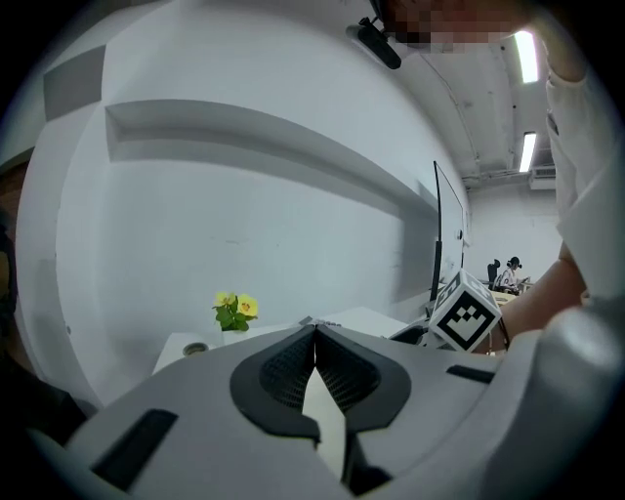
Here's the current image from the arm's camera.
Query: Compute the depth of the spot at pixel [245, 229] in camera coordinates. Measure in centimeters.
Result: 52.3 centimeters
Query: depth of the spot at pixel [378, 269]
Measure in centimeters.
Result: 89.5 centimeters
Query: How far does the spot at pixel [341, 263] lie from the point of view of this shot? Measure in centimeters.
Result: 74.2 centimeters
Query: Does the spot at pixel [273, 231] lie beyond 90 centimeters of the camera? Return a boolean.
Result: false
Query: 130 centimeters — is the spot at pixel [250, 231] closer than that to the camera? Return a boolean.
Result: true
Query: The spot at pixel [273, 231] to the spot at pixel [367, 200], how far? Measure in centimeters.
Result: 59.0 centimeters
